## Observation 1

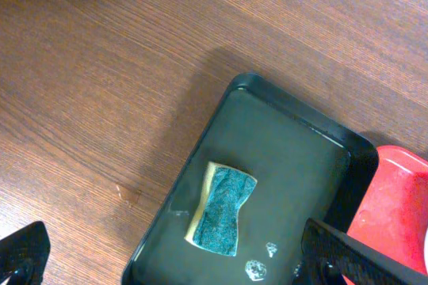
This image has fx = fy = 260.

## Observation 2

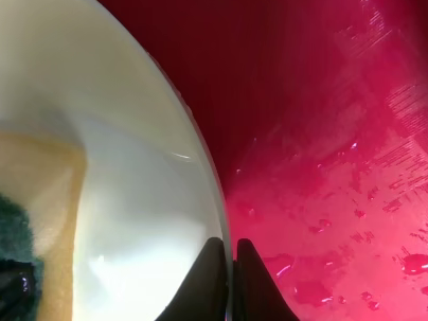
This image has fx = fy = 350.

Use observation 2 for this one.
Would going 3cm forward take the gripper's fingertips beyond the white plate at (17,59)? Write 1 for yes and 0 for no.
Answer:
0
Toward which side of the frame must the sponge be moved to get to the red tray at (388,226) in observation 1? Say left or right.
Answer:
right
